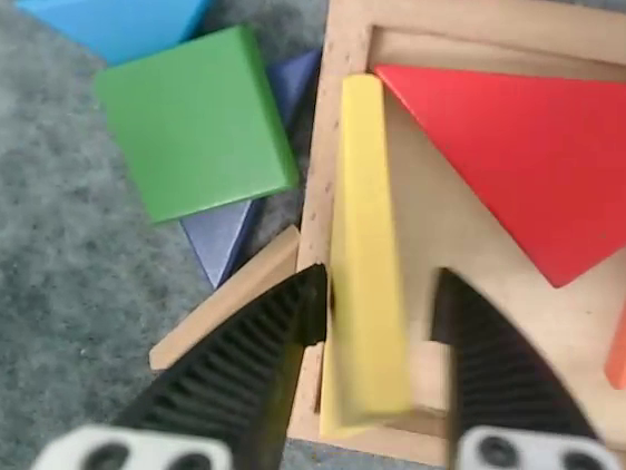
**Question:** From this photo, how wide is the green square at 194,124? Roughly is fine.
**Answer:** Edge to edge, the green square at 194,124 spans 4 centimeters.

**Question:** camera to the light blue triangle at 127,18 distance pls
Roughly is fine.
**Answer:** Looking through the camera, the light blue triangle at 127,18 is about 11 centimeters away.

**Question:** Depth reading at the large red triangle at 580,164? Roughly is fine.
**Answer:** The distance between the lens and the large red triangle at 580,164 is 11 centimeters.

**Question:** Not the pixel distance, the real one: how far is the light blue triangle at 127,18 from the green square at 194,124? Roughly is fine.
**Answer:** The light blue triangle at 127,18 and the green square at 194,124 sit about 3 centimeters from each other.

